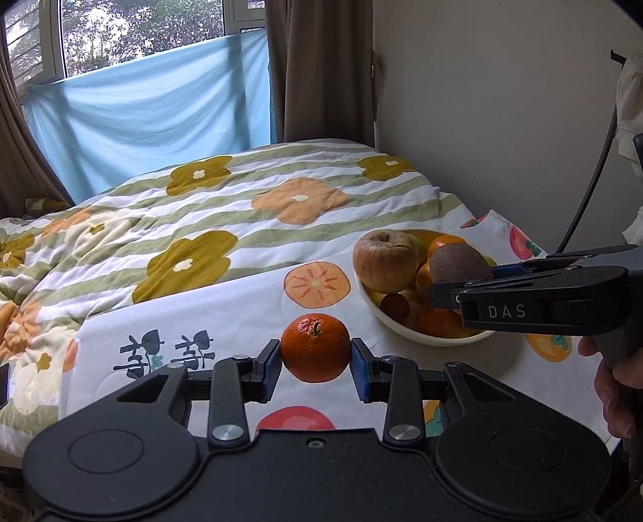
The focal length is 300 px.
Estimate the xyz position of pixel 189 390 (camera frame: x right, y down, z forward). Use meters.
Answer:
(-0.044, 0.039, 0.091)

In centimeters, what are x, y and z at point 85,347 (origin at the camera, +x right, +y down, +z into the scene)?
(-29.9, 8.9, 29.6)

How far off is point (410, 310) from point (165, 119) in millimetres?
1462

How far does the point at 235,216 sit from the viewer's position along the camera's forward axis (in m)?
0.82

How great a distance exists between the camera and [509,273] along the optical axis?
0.612 feet

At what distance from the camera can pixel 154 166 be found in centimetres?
129.9

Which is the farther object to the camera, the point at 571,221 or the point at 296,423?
the point at 571,221

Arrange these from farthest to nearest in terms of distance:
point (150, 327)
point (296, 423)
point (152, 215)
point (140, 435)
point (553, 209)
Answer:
point (152, 215) > point (553, 209) > point (150, 327) > point (296, 423) > point (140, 435)

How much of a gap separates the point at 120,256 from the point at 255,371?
2.750 feet

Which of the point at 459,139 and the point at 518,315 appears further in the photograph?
the point at 459,139

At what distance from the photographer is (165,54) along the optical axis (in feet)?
3.21

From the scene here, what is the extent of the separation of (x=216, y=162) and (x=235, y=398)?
3.926 feet

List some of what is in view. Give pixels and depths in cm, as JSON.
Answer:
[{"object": "orange mandarin", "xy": [315, 347], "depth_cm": 13.1}]

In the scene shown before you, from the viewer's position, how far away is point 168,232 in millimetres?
806

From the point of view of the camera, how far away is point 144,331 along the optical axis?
12.63 inches

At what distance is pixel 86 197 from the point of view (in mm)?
1212

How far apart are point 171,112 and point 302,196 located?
0.91 meters

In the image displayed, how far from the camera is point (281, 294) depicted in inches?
14.39
